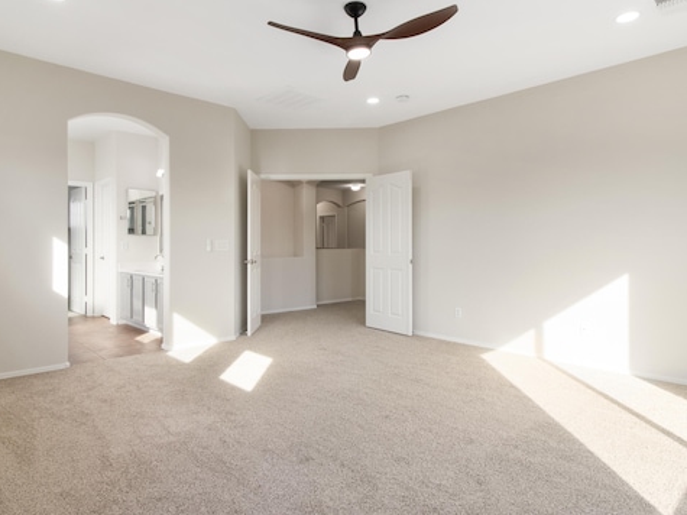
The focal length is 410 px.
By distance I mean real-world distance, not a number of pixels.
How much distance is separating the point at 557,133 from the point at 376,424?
11.1ft

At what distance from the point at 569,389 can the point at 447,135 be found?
121 inches

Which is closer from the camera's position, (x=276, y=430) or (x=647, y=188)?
(x=276, y=430)

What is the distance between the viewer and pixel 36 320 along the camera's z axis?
345cm

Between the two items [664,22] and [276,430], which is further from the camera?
[664,22]

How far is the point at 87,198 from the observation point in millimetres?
6323

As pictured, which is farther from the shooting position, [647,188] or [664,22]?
[647,188]

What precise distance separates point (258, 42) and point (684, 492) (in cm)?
386

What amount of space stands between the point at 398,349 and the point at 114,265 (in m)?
4.30

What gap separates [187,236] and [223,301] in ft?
2.88

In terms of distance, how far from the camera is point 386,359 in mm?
4220

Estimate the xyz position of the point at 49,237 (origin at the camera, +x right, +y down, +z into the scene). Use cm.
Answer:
(-262, -17, 350)

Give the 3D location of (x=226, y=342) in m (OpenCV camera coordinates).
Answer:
(-1.39, 1.00, 4.75)

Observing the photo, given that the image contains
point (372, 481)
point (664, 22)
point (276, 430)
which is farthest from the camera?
point (664, 22)

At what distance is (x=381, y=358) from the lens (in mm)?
4271

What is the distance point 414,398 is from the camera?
3.17 metres

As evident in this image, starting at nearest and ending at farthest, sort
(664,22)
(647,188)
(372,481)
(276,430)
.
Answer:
(372,481) < (276,430) < (664,22) < (647,188)

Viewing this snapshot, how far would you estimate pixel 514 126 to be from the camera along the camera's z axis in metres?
4.54

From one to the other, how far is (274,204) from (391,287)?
298 cm

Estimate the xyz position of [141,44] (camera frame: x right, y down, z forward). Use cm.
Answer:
(-166, -174, 324)

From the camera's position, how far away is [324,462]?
2201mm

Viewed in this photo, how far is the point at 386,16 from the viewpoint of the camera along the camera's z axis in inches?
118

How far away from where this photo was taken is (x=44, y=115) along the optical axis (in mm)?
3475
